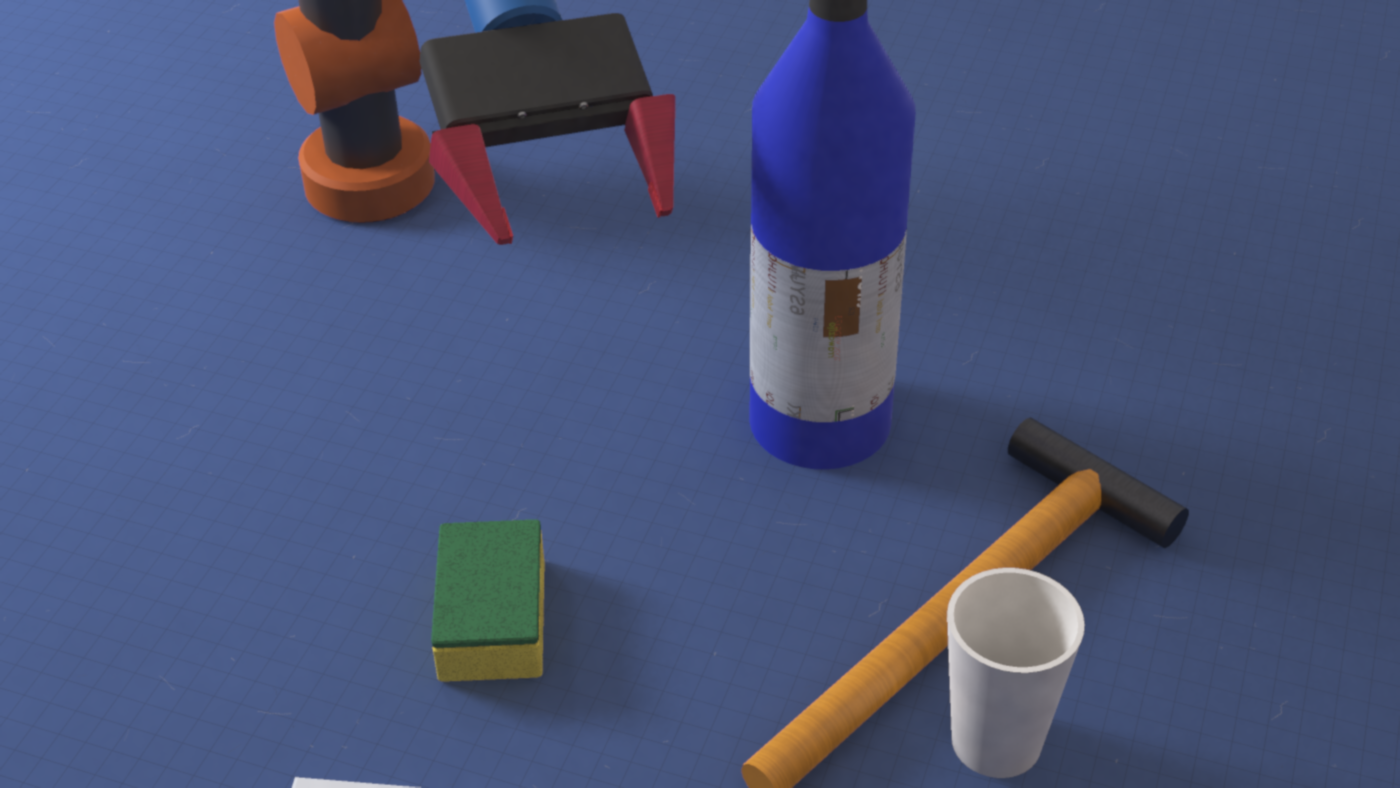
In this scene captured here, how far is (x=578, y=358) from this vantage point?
122.6cm

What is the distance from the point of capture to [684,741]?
3.296ft

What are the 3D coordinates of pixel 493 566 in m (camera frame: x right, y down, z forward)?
(-0.114, 0.095, 1.049)

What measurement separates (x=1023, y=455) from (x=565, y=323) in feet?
1.035

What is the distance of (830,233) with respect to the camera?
1.026 m

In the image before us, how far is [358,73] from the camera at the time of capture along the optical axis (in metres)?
1.258

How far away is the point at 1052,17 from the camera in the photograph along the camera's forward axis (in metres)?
1.516

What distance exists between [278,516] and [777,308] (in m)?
0.321

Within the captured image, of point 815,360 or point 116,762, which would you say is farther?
point 815,360

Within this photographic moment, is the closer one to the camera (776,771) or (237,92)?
(776,771)

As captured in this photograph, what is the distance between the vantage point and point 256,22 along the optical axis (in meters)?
1.524

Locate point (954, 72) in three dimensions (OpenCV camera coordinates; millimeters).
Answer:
(195, -247, 1460)

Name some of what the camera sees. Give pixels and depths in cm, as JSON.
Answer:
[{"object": "sponge", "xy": [489, 601], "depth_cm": 103.1}, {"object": "cup", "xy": [998, 695], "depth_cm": 92.8}]

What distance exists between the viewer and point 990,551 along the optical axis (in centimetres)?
106.8

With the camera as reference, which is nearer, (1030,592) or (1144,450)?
(1030,592)

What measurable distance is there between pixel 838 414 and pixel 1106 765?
10.15 inches

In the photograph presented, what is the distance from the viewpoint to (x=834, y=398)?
3.642 ft

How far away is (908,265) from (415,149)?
354mm
